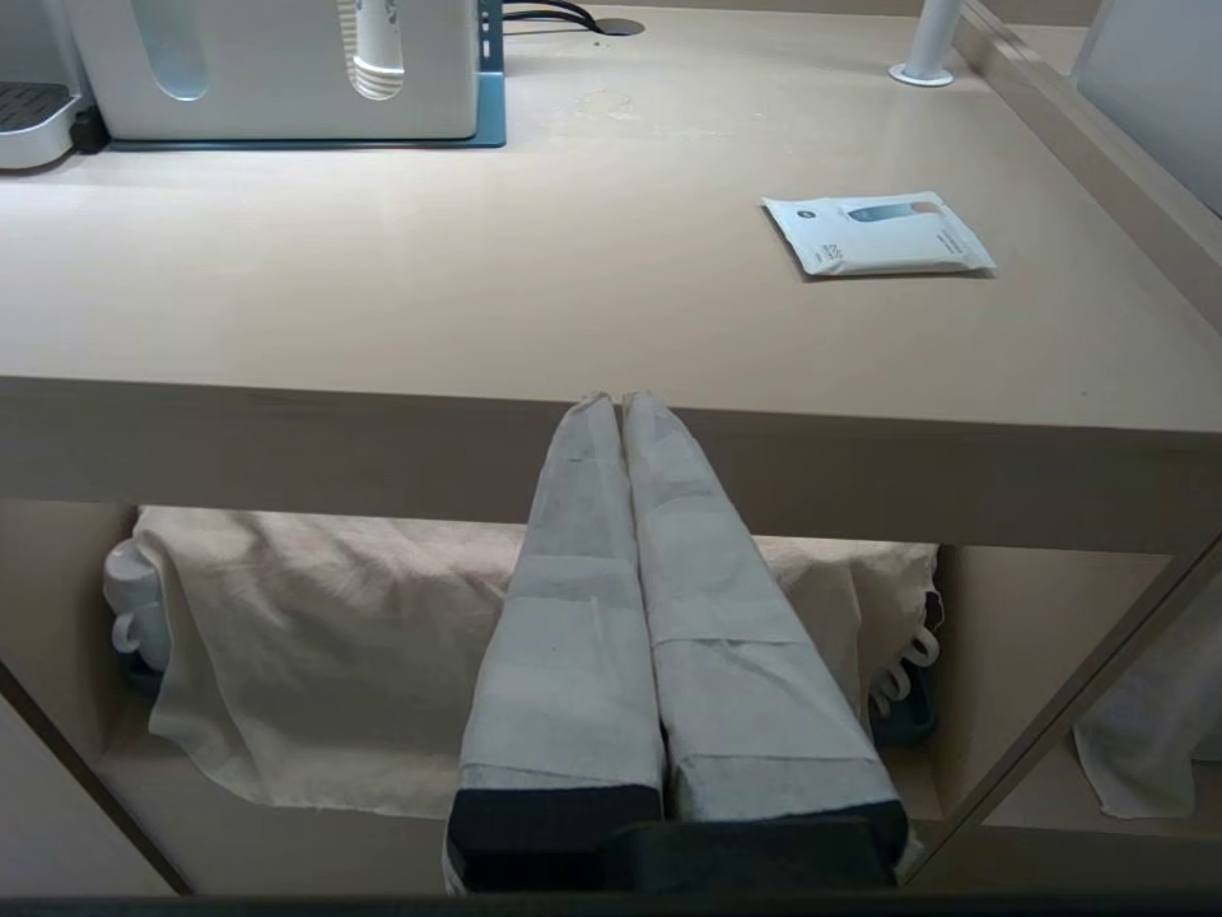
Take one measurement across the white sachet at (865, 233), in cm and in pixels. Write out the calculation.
Actual span ≈ 11.9 cm
Edges: (785, 236), (970, 231)
Apparent span = √((970 − 785)² + (236 − 231)²) = 185 px
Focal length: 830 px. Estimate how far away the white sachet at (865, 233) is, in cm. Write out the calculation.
Depth = focal length × actual span ÷ apparent span = 830 × 11.9 ÷ 185 = 53.4 cm
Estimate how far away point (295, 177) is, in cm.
59.1
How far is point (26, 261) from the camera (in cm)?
50.5
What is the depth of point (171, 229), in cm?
53.4
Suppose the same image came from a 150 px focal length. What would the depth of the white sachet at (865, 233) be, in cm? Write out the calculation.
Depth = focal length × actual span ÷ apparent span = 150 × 11.9 ÷ 185 = 9.6 cm
